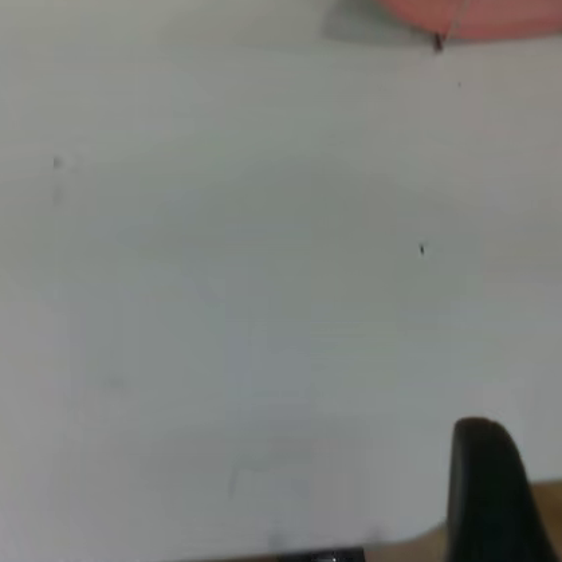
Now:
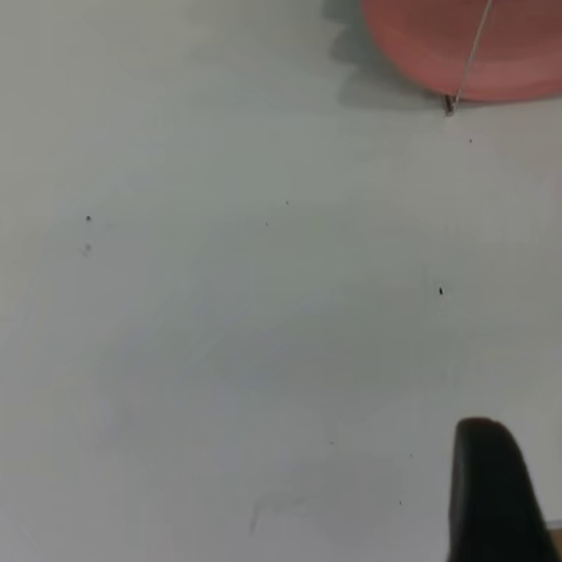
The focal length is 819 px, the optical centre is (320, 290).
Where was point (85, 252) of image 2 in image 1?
[56, 199]
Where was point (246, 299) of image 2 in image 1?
[225, 254]
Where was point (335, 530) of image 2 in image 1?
[314, 491]
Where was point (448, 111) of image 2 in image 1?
[437, 49]
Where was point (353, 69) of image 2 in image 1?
out of view
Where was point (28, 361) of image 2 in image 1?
[3, 316]
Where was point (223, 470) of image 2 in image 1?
[204, 430]
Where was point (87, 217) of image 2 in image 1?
[57, 160]
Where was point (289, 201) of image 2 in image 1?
[269, 147]
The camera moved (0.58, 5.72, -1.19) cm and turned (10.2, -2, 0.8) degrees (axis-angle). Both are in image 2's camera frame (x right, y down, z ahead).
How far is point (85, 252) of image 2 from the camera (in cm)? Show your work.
Match in image 1: (56, 199)
Lens distortion: small
Without the rotation = (56, 199) rotated by (-10.2, 2, -0.8) degrees = (88, 349)
Disparity in y = 349 - 252 = 97 px
Pixels from centre = 349 - 290 = 59 px
Depth = (focal length · move down - pixels from centre · move ahead) / disparity = (819 · 5.72 - 59 · (-1.19)) / 97 = (4684.68 - (-70.21)) / 97 = 4754.89 / 97 = 49.0 cm
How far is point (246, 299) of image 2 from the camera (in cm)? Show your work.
Match in image 1: (225, 254)
Lens distortion: small
Without the rotation = (225, 254) rotated by (-10.2, 2, -0.8) degrees = (254, 402)
Disparity in y = 402 - 299 = 103 px
Pixels from centre = 402 - 290 = 112 px
Depth = (focal length · move down - pixels from centre · move ahead) / disparity = (819 · 5.72 - 112 · (-1.19)) / 103 = (4684.68 - (-133.28)) / 103 = 4817.96 / 103 = 46.8 cm
